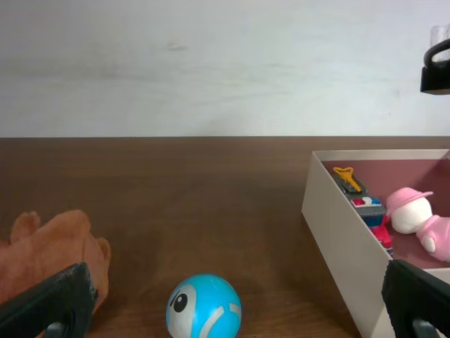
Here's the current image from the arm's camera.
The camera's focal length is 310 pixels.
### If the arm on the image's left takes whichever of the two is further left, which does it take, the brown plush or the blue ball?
The brown plush

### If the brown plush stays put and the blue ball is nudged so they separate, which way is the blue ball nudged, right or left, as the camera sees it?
Right

